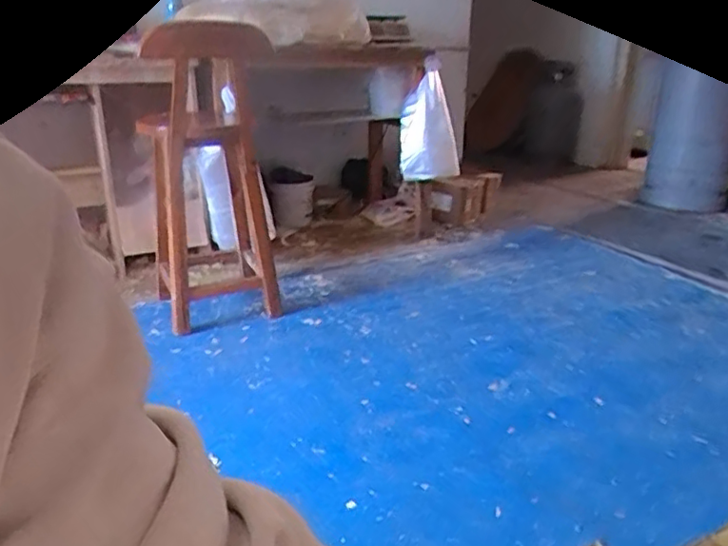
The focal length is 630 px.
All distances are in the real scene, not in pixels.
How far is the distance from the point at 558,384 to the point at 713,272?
3.242 feet

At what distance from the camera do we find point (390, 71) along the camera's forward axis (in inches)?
98.06

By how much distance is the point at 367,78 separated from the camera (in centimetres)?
257.0

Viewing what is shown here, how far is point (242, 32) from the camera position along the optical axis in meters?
1.57

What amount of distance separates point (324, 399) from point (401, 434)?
23.9 cm

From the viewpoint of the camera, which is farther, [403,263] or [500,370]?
[403,263]

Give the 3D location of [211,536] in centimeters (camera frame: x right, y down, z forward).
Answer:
(-5.8, 10.1, 23.9)

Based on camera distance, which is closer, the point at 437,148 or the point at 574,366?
the point at 574,366

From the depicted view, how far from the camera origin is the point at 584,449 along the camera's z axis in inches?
53.07

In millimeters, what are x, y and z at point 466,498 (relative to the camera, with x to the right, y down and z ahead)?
(199, 437, 1211)

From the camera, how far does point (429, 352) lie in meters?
1.75

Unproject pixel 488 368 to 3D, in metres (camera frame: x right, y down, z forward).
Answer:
(0.345, 0.265, 1.732)

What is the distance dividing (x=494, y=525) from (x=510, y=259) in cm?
156.3

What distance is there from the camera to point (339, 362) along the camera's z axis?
179.1cm

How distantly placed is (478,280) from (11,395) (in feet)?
7.64

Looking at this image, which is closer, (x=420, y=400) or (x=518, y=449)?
(x=518, y=449)

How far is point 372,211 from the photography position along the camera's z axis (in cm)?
292.6

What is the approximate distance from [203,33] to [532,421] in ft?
4.10

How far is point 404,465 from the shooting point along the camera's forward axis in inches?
52.06

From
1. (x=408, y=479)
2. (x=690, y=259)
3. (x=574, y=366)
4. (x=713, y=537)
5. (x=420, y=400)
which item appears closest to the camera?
(x=713, y=537)

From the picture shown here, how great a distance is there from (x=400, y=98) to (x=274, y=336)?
117.8cm

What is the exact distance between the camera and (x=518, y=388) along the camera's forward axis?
1.58 m

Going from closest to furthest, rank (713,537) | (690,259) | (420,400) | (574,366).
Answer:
(713,537) → (420,400) → (574,366) → (690,259)
